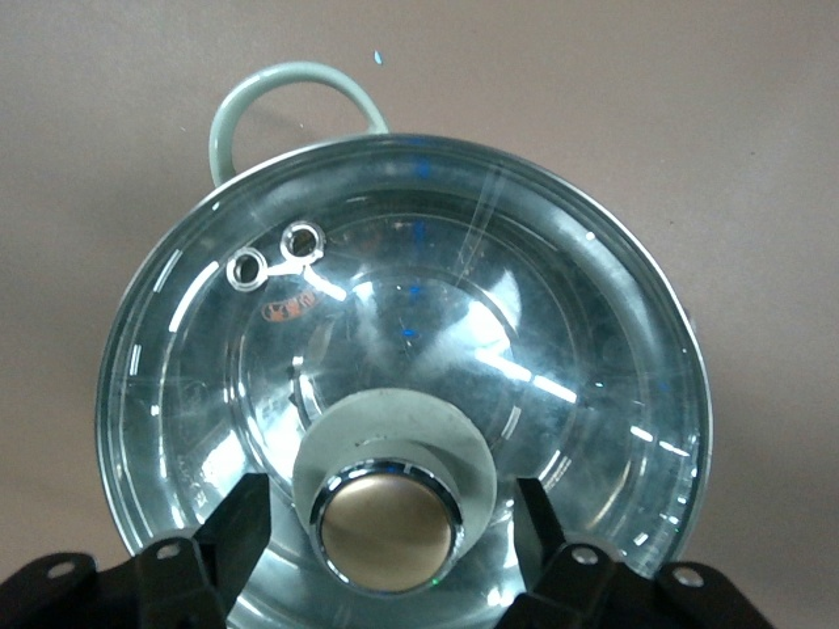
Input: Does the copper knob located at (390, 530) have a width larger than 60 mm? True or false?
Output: False
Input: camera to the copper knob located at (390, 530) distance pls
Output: ~145 mm
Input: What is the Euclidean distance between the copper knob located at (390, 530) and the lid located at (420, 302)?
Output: ~120 mm
